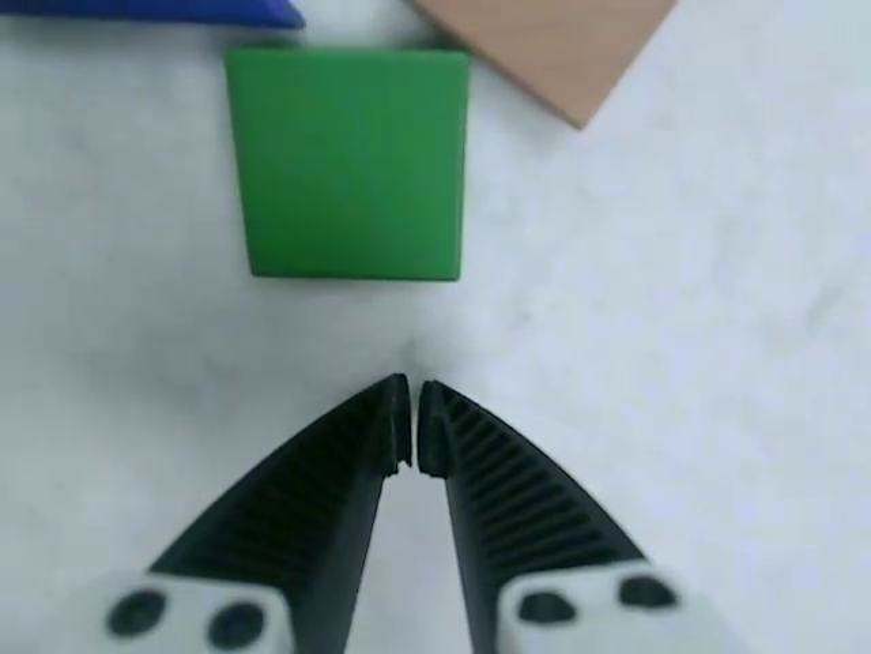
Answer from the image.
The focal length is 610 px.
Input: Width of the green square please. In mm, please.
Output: 35 millimetres
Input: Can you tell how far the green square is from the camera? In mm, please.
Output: 94 millimetres
